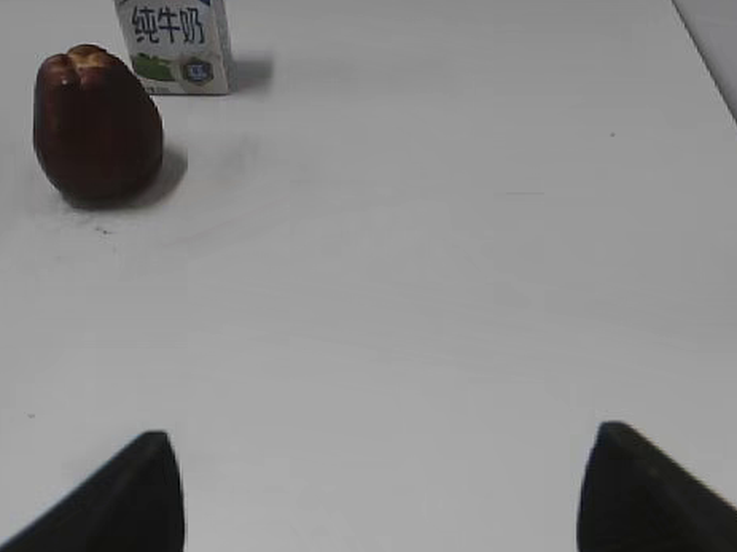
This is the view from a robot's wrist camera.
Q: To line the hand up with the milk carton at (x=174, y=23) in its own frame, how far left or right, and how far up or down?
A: 115 mm to the left; 47 mm up
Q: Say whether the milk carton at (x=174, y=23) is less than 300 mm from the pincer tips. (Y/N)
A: N
